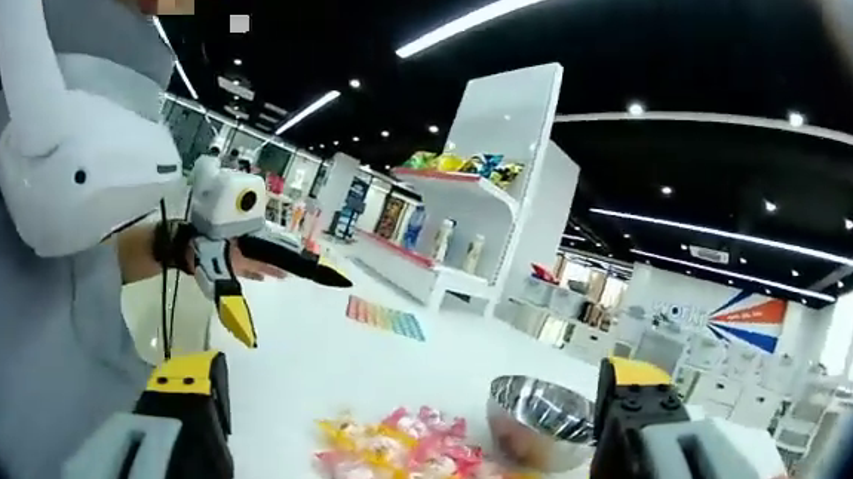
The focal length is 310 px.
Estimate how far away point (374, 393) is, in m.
0.407
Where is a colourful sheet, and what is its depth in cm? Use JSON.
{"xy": [384, 318], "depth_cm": 81.3}
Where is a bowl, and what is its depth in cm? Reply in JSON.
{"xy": [545, 423], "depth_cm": 35.1}
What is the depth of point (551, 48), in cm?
234.8
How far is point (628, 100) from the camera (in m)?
2.362
